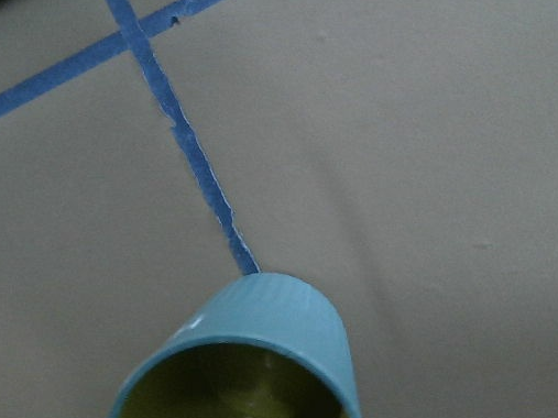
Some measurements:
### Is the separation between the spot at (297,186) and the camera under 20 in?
Yes.

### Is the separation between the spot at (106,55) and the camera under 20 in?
Yes.

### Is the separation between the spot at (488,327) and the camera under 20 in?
Yes.

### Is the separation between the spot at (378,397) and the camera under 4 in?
No.

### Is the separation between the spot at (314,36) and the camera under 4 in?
No.

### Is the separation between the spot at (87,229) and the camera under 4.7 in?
No.

